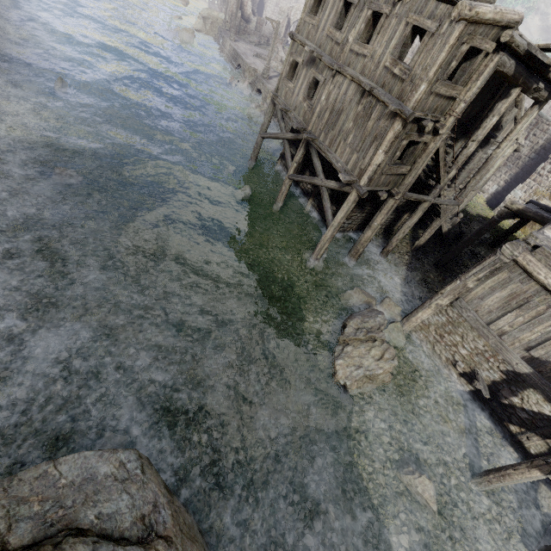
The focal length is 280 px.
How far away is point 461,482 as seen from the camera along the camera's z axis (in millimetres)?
8570

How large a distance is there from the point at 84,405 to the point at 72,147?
44.5ft

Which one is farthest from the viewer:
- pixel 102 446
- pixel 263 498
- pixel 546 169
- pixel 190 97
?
pixel 190 97

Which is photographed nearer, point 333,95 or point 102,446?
point 102,446

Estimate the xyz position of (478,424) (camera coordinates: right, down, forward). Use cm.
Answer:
(738, 544, 1003)

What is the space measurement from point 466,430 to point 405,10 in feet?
47.2

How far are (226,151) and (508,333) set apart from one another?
18901 millimetres

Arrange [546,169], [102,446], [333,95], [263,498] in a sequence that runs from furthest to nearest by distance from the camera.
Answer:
1. [546,169]
2. [333,95]
3. [263,498]
4. [102,446]

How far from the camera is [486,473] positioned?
833 cm

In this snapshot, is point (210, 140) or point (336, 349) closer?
point (336, 349)

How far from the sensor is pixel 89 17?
3083cm

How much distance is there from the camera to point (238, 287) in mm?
11516

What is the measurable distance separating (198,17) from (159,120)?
140 feet

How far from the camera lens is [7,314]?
7742mm

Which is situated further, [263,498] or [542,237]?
[542,237]

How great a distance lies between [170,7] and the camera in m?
51.2

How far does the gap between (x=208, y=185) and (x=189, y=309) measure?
351 inches

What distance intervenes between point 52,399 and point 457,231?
21868mm

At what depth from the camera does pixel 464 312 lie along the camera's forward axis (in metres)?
10.3

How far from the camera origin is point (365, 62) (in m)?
10.5

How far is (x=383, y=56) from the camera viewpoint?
9.77 metres

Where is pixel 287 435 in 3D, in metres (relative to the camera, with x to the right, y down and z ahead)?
(0.34, 4.71, 8.12)

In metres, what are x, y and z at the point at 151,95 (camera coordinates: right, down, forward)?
(-10.02, -14.56, 22.34)
